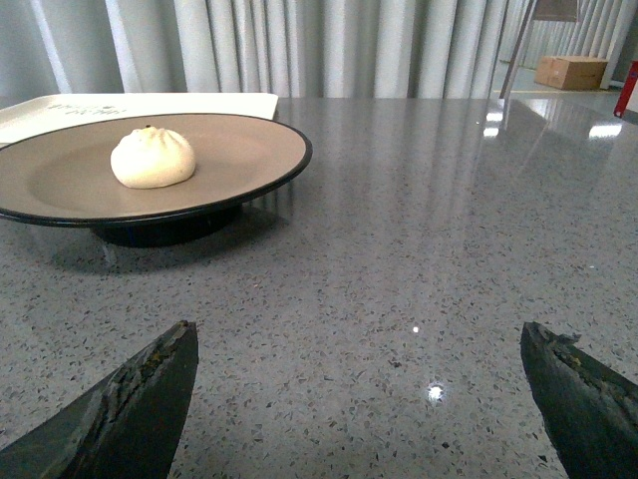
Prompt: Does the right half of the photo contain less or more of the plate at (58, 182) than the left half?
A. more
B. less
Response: B. less

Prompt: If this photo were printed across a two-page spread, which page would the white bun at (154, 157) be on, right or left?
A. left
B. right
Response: A. left

